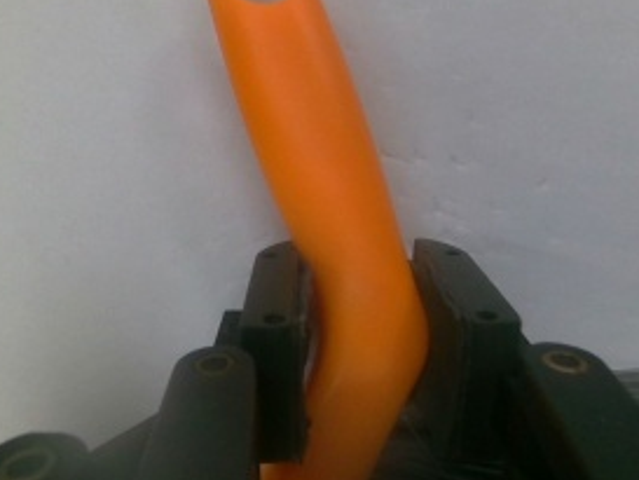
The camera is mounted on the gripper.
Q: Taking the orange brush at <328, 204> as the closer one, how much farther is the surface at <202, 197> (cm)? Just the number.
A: 3.4
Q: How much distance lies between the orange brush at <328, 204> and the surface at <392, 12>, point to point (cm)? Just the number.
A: 7.5
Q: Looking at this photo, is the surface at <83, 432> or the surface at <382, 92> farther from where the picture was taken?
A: surface at <382, 92>
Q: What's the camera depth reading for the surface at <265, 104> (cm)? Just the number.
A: 9.0
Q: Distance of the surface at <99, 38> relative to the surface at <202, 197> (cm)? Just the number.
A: 5.5
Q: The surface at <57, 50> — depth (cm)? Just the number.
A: 13.3
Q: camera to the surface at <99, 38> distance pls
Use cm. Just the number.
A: 13.4
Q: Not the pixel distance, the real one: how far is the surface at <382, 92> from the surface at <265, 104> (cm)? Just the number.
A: 4.7
